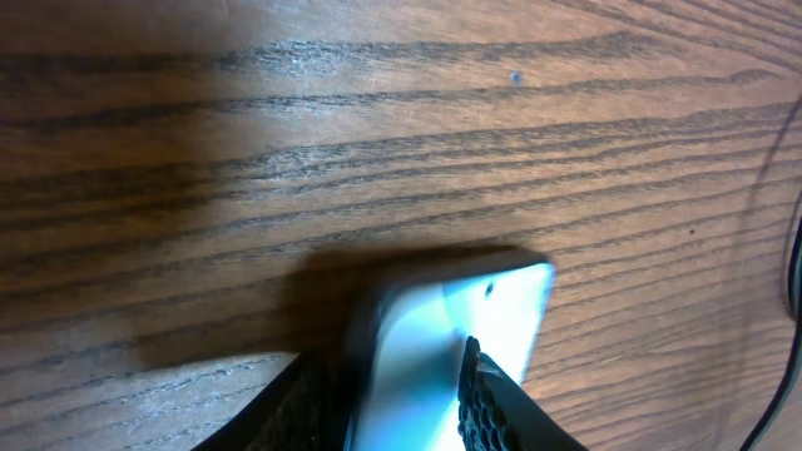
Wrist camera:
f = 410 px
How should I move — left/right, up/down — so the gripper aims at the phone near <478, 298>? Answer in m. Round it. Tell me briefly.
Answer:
You'd go 0.02 m right and 0.01 m up.
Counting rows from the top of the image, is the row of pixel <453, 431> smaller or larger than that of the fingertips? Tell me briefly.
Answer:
The row number is larger for pixel <453, 431>.
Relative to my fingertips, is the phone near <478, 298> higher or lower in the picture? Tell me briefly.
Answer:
In the picture, the phone near <478, 298> appears higher than the fingertips.
